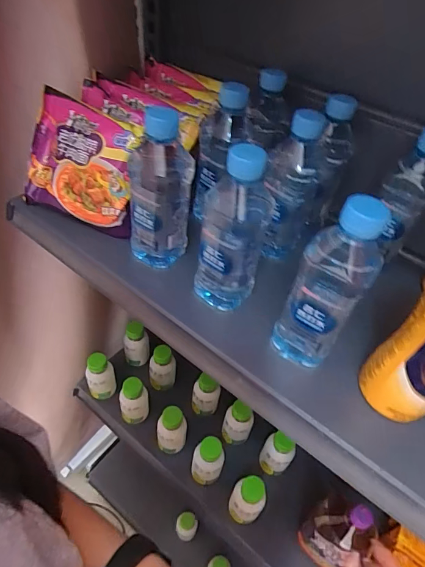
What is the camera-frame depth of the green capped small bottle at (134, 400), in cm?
78.7
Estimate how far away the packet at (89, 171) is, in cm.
46.5
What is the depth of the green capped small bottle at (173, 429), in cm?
75.6
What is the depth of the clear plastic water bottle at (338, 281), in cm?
32.8
